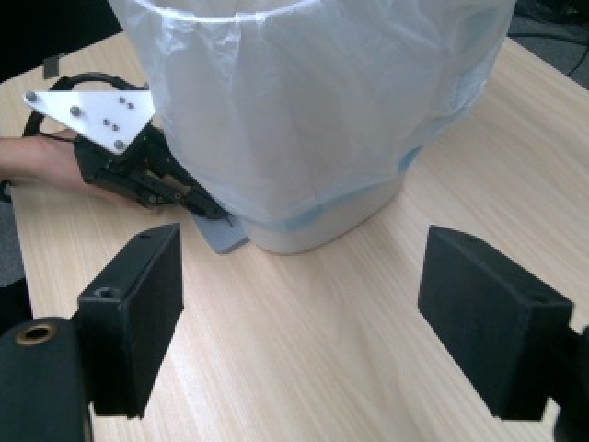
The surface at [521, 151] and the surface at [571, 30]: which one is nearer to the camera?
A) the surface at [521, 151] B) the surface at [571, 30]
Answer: A) the surface at [521, 151]
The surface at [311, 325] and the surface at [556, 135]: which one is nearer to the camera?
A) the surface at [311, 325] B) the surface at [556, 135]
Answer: A) the surface at [311, 325]
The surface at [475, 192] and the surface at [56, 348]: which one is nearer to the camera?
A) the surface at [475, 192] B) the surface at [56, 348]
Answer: B) the surface at [56, 348]
